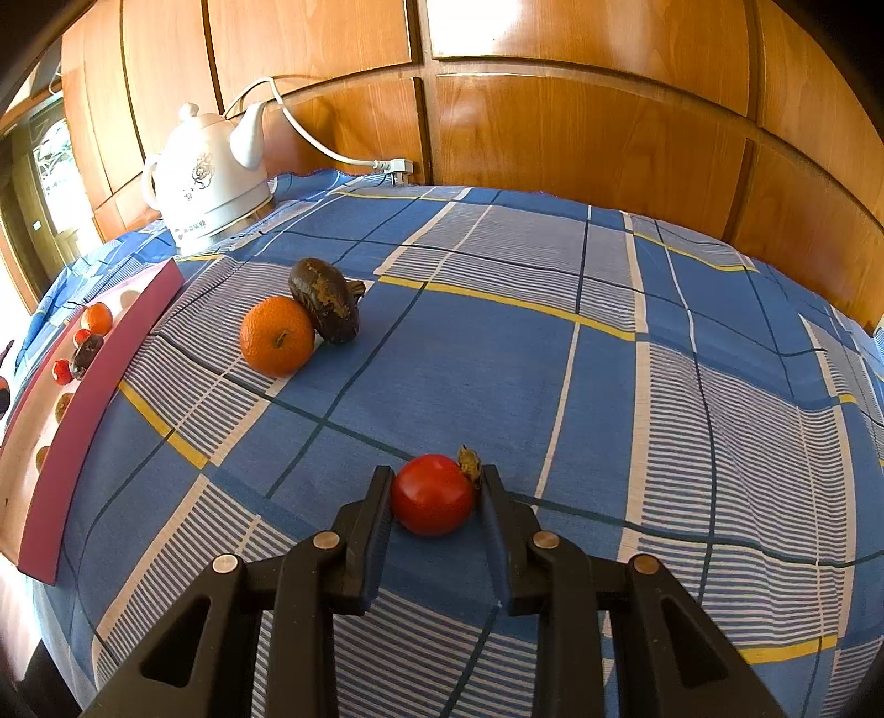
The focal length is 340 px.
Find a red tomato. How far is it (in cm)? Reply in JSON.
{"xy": [431, 497], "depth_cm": 10.0}
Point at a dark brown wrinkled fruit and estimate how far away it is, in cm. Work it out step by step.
Location: (317, 285)
Opposite edges: (311, 324), (341, 272)
Size in pixels = sqrt((341 - 311)**2 + (324 - 272)**2) = 60 px
Actual size ~ 2.8 cm
Depth = focal length * actual size / size in pixels = 340 * 2.8 / 60 = 15.9 cm
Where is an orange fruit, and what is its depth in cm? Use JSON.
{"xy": [277, 337], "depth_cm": 14.3}
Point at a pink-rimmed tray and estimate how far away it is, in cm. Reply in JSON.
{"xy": [152, 288], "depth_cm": 20.7}
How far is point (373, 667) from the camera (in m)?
0.078
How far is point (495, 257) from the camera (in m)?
0.225
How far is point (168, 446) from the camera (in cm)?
13.3
